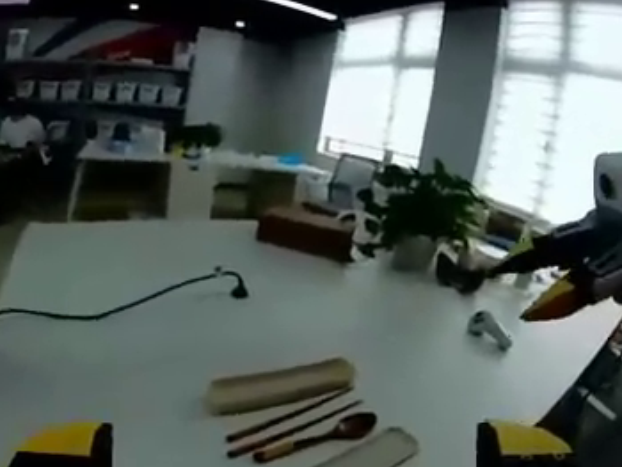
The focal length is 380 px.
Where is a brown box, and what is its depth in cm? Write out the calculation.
Location: (297, 229)
Edges: (259, 219), (350, 243)
Apparent size = sqrt((350 - 259)^2 + (243 - 219)^2) = 94 px
True size: about 30.8 cm
Depth = focal length * true size / apparent size = 380 * 30.8 / 94 = 124.5 cm
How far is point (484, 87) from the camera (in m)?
2.758
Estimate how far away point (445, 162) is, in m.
3.165
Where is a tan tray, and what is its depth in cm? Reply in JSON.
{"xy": [249, 393], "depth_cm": 51.9}
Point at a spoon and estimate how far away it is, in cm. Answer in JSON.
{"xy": [352, 428], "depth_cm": 48.3}
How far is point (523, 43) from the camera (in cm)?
245.8
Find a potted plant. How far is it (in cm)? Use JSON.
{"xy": [427, 208], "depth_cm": 120.7}
